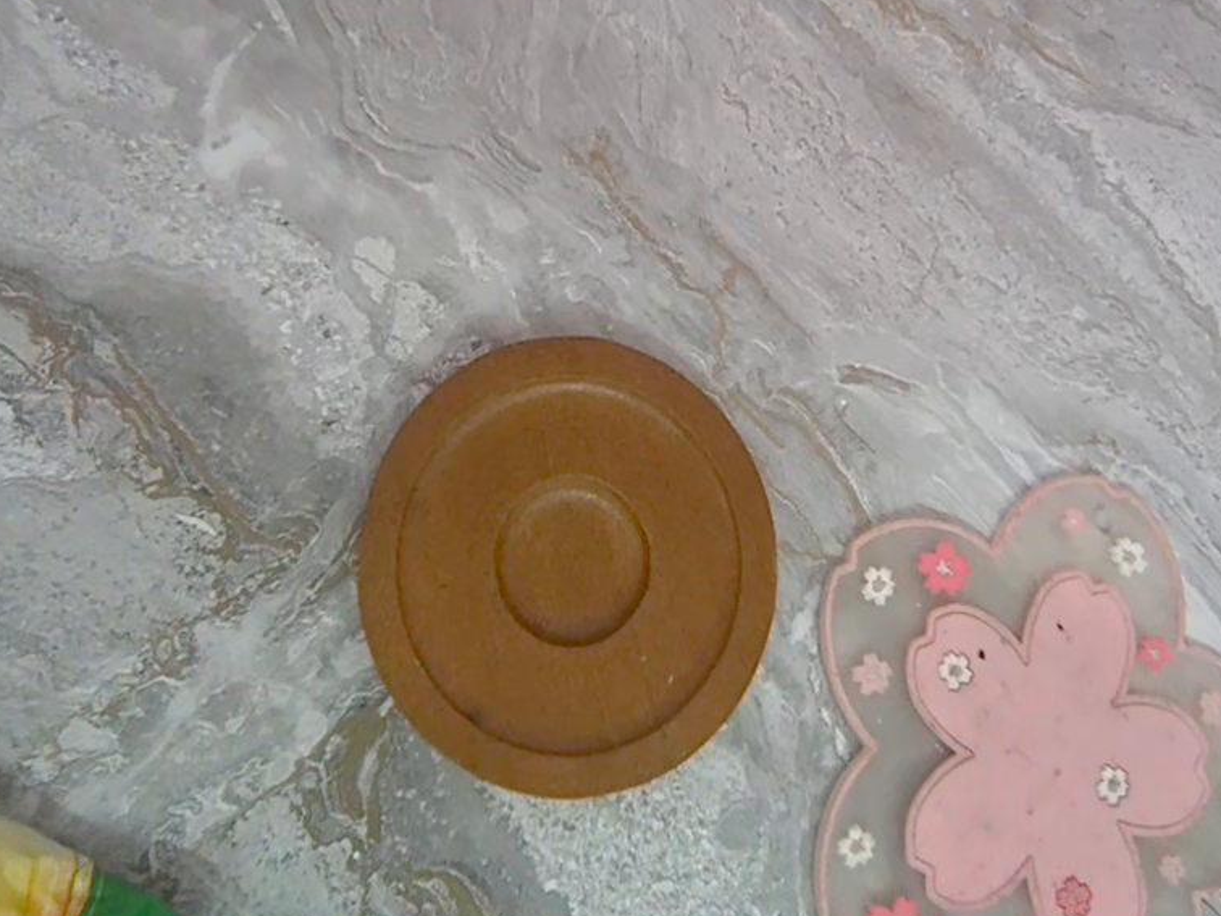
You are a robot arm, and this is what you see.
**Find the true width of the brown disc at (566, 554). Reply in plain English.**
Around 10.6 cm across.

